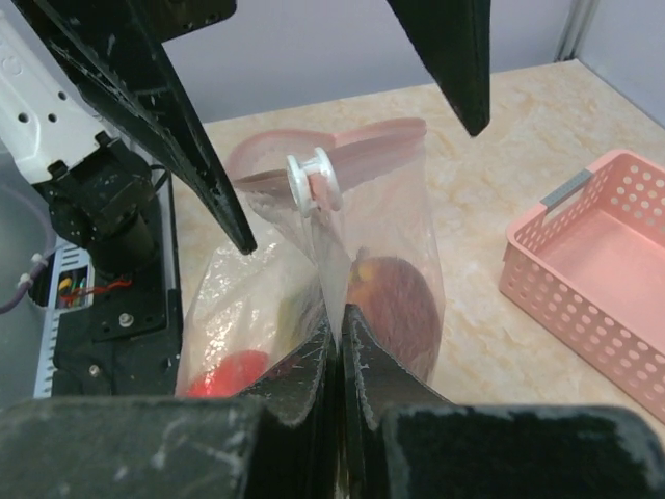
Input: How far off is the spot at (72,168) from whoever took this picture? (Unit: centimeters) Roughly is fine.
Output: 38cm
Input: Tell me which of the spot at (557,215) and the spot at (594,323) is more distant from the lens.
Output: the spot at (557,215)
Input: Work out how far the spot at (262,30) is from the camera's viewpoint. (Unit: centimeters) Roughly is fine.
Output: 67cm
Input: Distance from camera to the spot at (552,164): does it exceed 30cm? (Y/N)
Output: Y
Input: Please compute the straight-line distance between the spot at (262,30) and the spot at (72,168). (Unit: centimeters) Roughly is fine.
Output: 40cm
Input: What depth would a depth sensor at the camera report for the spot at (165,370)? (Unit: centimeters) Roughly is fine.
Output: 42cm
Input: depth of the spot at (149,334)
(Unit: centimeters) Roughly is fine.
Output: 45cm
